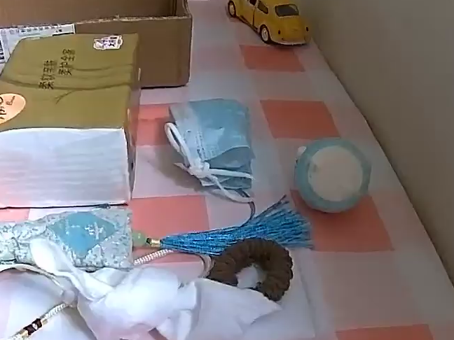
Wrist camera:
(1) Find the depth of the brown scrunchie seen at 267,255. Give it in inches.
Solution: About 11 inches
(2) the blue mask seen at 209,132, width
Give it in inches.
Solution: About 2 inches
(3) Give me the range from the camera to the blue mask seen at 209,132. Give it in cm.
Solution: About 33 centimetres
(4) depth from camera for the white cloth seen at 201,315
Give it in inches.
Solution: About 10 inches
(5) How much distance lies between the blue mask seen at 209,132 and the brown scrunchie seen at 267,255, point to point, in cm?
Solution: About 9 centimetres
